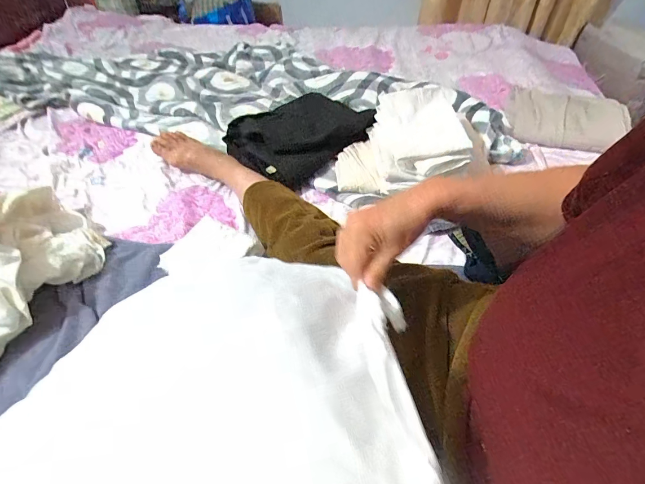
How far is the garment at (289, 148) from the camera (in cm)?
85.5
